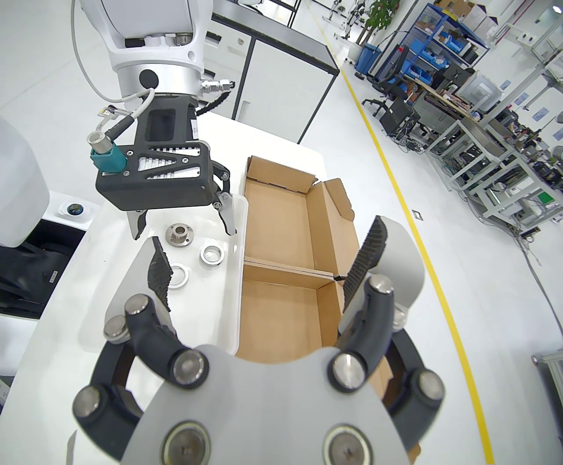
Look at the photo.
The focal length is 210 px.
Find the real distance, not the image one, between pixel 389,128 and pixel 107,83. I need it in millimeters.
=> The distance is about 3644 mm.
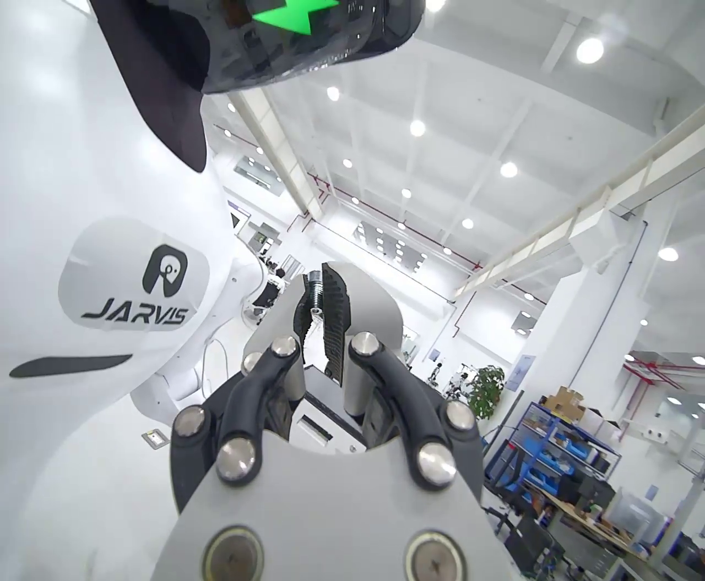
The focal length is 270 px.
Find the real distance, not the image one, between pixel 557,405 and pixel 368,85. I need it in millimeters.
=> The distance is about 6462 mm.
